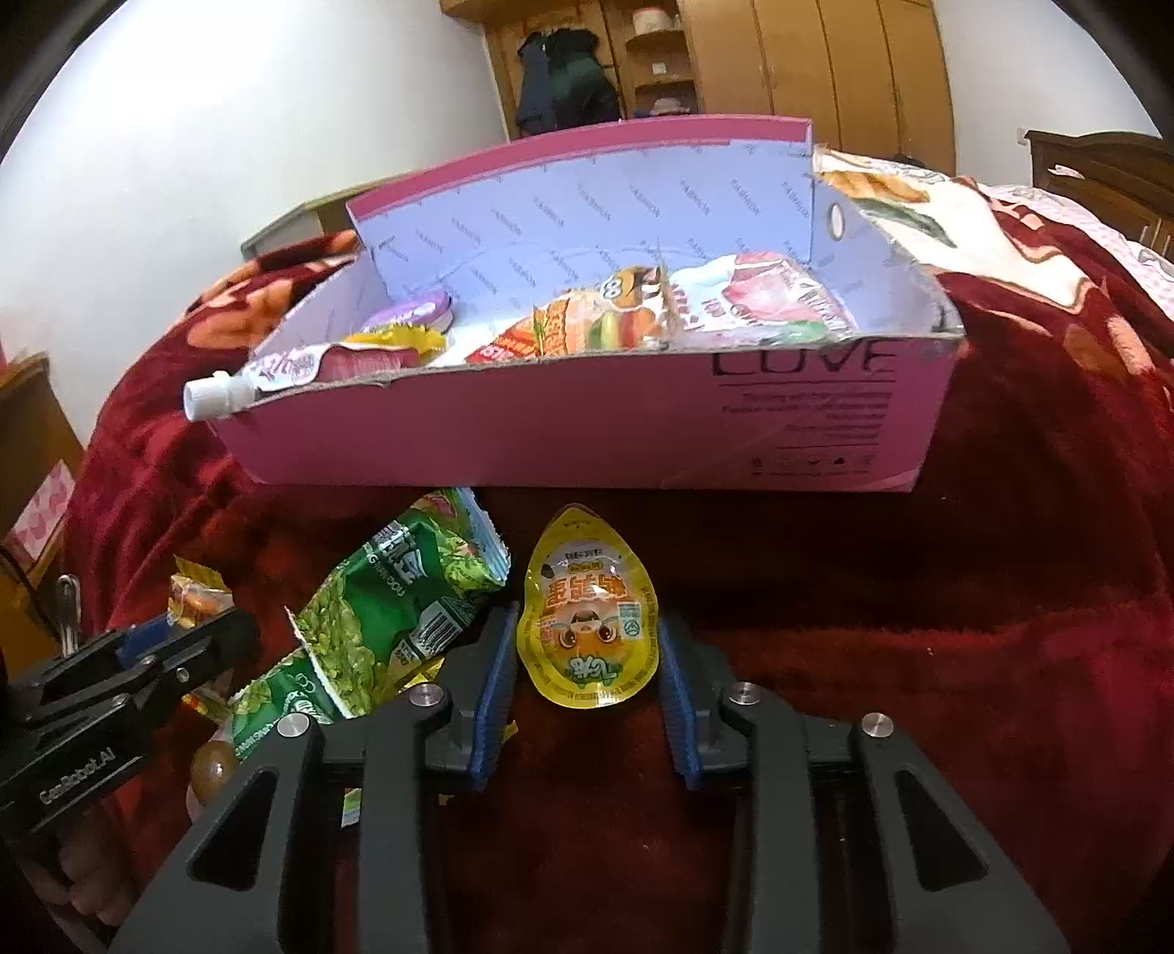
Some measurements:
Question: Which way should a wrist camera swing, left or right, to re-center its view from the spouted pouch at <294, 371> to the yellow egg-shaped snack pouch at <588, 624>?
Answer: right

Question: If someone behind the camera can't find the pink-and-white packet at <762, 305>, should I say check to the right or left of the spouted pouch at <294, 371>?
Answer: right

